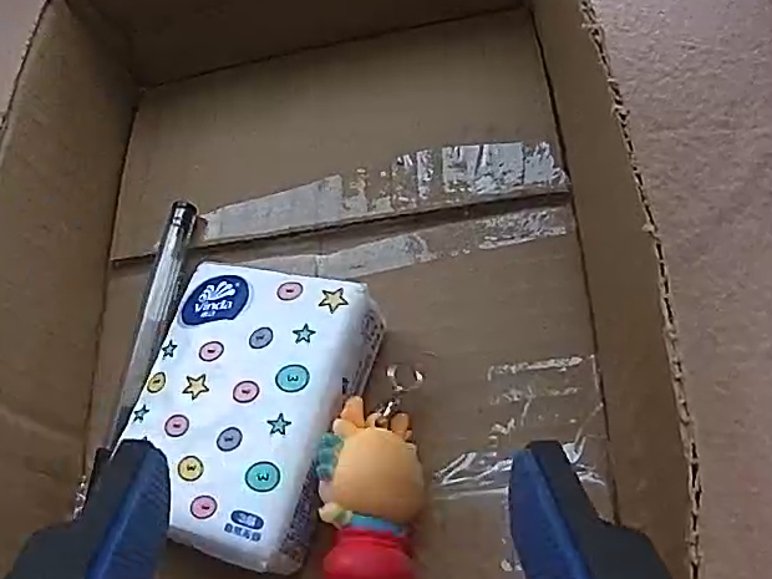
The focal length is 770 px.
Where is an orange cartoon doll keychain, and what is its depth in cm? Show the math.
Pixel: (370, 482)
Edges: (320, 493), (425, 493)
Apparent span = 425 - 320 = 105 px
Actual span ~ 2.5 cm
Distance = focal length * actual span / apparent span = 770 * 2.5 / 105 = 18.3 cm
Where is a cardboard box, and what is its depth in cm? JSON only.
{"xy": [370, 77], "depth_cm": 26.0}
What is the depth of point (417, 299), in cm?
21.8
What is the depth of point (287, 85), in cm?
27.1
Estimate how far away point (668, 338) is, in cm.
13.0
